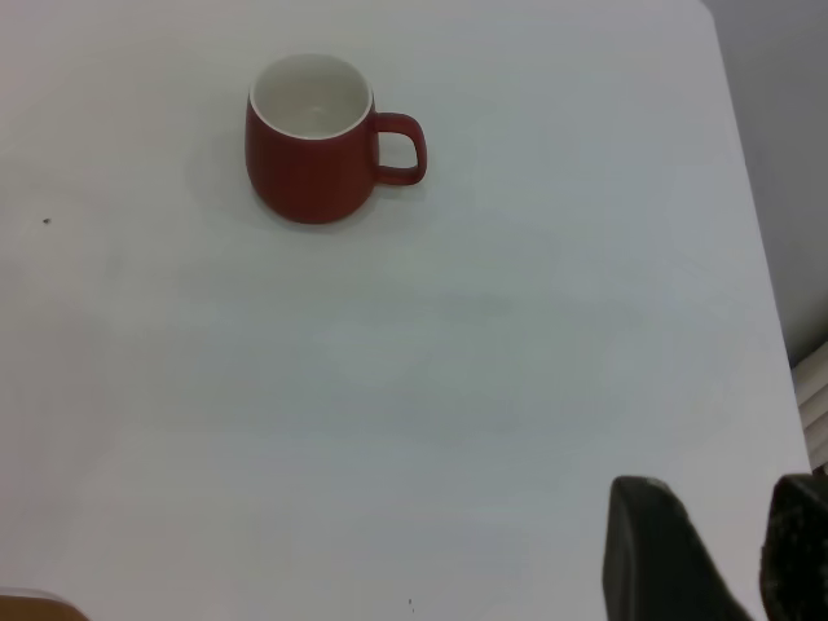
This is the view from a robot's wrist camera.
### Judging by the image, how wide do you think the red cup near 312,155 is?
roughly 10.0 cm

